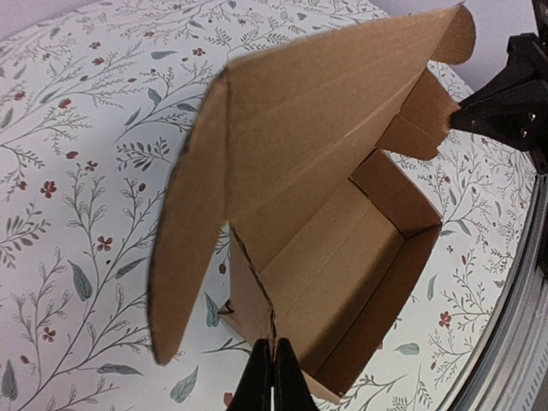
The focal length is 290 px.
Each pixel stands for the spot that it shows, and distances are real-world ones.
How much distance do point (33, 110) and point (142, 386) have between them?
29.5cm

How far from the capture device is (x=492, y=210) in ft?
1.10

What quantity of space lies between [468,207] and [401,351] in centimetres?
21.5

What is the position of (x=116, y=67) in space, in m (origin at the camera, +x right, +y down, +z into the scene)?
(-0.183, -0.157, 0.285)

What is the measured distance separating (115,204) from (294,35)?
0.34m

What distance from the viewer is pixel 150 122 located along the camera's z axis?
26.2cm

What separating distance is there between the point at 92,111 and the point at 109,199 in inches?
4.24

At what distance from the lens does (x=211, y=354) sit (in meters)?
0.19

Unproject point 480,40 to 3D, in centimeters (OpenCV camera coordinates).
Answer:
(45.6, -35.0, 45.6)

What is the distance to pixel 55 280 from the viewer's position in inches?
7.05

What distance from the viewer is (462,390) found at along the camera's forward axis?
21.5cm

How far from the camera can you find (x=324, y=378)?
7.24 inches

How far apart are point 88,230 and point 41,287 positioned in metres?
0.06

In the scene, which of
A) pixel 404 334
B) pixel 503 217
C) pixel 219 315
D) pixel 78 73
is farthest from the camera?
pixel 503 217

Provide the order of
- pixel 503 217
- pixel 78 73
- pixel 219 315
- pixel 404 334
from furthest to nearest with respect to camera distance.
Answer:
pixel 503 217 → pixel 78 73 → pixel 404 334 → pixel 219 315

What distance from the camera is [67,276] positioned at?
18.4cm

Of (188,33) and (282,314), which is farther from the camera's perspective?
(188,33)

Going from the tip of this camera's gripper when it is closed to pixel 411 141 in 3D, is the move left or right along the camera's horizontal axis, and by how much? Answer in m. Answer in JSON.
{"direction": "right", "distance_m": 0.108}

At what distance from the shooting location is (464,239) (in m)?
0.30

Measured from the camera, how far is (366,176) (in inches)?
10.27

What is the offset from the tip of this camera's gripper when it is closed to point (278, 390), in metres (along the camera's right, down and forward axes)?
(0.002, -0.004, -0.028)

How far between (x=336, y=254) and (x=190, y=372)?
5.90 inches

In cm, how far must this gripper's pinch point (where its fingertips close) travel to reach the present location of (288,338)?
12.3

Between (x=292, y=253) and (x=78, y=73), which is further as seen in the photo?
(x=78, y=73)

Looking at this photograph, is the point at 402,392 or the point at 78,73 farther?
the point at 78,73

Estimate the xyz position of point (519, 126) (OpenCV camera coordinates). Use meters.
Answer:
(0.181, -0.055, 0.155)

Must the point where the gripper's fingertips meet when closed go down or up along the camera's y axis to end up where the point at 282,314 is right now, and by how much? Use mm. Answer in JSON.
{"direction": "down", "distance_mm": 33}
